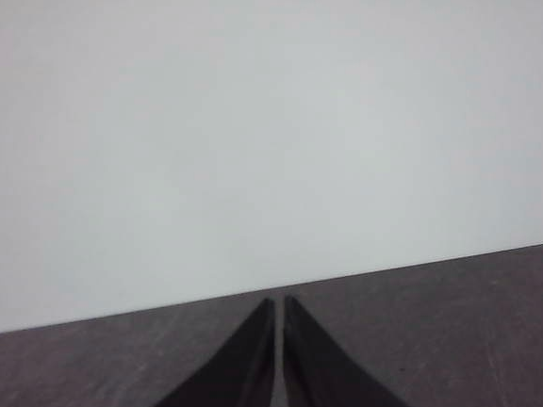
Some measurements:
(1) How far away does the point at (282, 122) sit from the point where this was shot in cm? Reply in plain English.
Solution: About 70.9 centimetres from the camera.
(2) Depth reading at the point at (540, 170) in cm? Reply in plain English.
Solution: The point at (540, 170) sits about 70.3 centimetres away.
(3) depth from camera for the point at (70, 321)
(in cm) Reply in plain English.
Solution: About 80.8 centimetres from the camera.
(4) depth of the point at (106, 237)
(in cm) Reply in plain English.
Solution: The depth is 77.0 centimetres.
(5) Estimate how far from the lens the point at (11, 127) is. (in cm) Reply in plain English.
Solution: Roughly 73.4 centimetres.
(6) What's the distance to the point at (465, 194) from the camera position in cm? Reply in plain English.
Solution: 71.9 centimetres from the camera.
